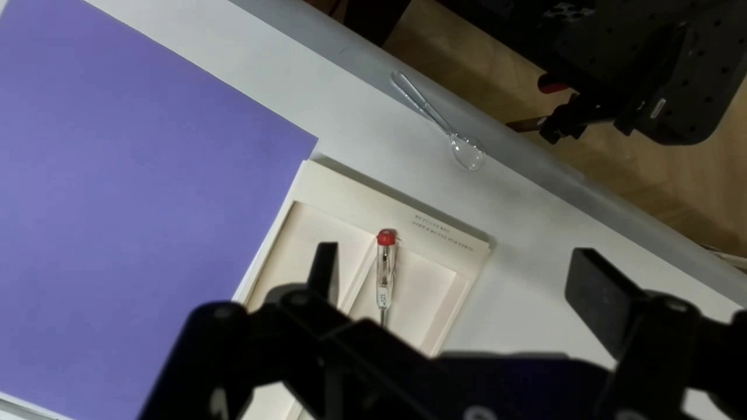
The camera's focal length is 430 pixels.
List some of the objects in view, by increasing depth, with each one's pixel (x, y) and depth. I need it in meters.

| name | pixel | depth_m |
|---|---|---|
| red-capped screwdriver | [386, 238] | 0.360 |
| black office chair | [669, 72] | 0.361 |
| purple paper sheet | [139, 188] | 0.363 |
| cream cardboard tray | [437, 263] | 0.400 |
| clear plastic spoon | [470, 152] | 0.401 |

